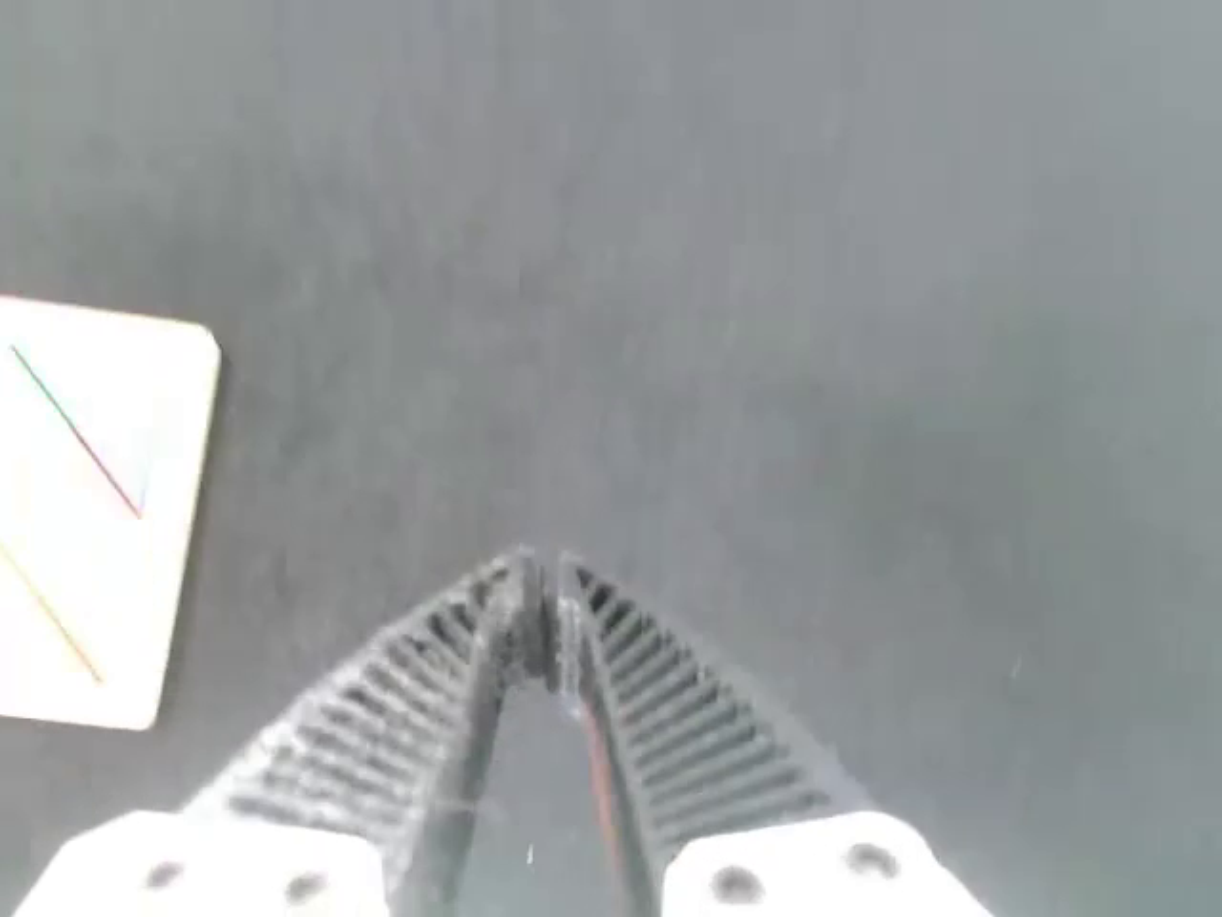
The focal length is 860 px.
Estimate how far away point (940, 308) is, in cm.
32.1
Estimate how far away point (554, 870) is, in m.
0.282
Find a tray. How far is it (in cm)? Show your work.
Location: (115, 365)
Edge pixels: (67, 723), (113, 311)
Size in the image = sqrt((113 - 67)^2 + (723 - 311)^2) = 415 px
True size: about 12.9 cm
Depth = focal length * true size / size in the image = 860 * 12.9 / 415 = 26.7 cm
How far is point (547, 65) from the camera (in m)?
0.310
